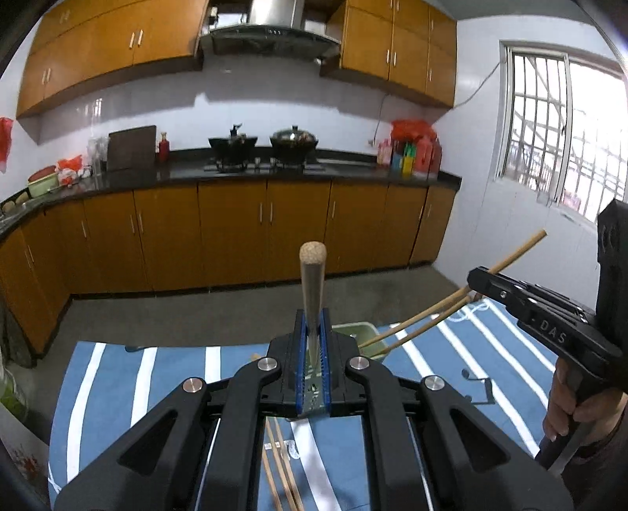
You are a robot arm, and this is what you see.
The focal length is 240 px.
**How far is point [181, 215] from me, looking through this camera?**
3.9 ft

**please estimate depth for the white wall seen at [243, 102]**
4.8 ft

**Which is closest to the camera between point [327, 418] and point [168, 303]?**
Point [327, 418]

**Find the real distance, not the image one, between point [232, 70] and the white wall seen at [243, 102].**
0.9 ft

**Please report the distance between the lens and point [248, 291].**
5.1 ft

